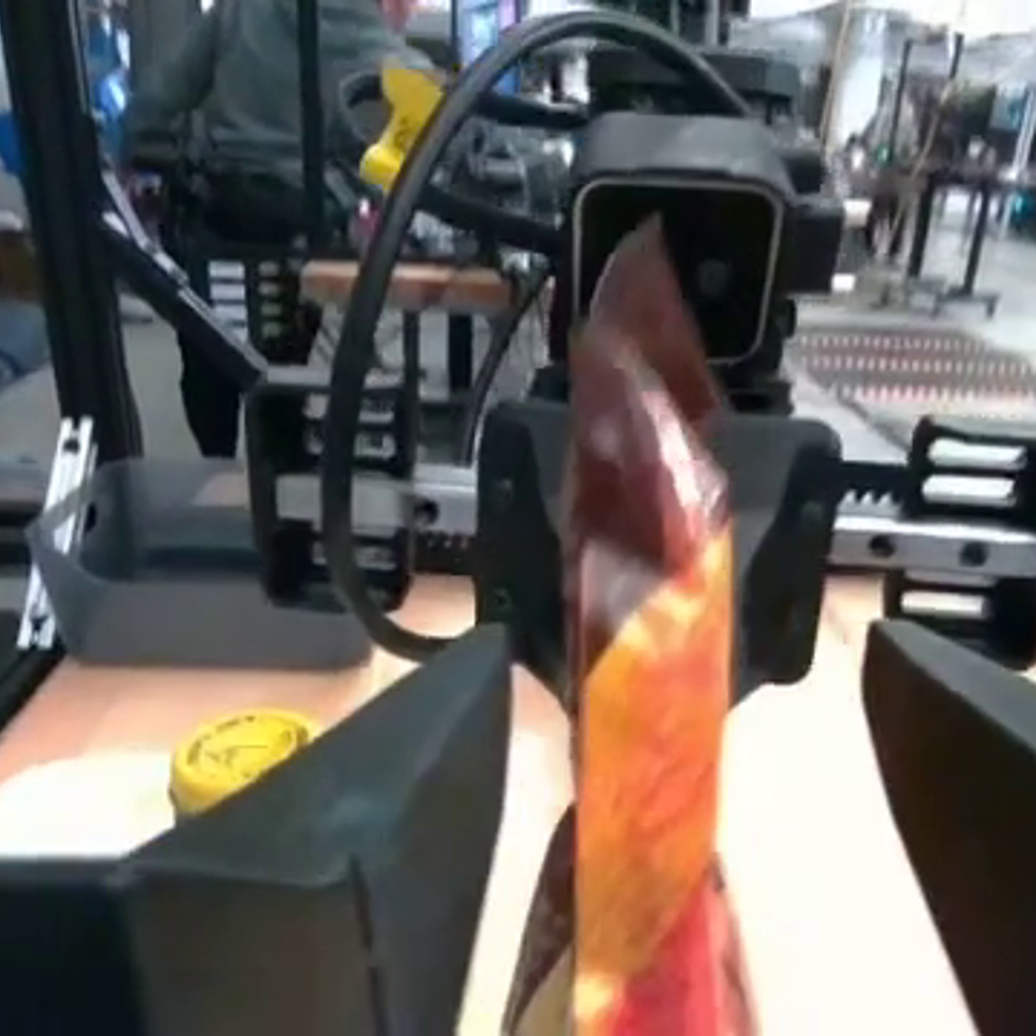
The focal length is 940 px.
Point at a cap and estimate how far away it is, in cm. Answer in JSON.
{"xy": [254, 738], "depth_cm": 31.0}
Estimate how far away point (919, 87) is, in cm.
438.3
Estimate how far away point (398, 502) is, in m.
0.209
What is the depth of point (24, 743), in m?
0.476
